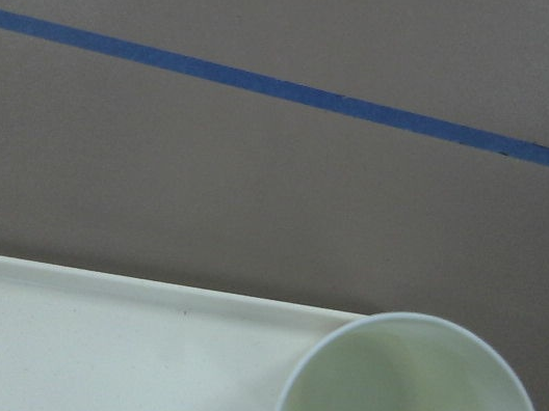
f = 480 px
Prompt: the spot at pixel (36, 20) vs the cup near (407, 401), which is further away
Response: The spot at pixel (36, 20) lies farther out.

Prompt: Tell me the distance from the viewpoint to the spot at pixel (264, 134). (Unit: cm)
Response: Looks like 24 centimetres.

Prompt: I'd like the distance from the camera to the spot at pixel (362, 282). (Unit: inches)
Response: 9 inches or so.

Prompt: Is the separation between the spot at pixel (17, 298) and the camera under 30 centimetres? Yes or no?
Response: yes

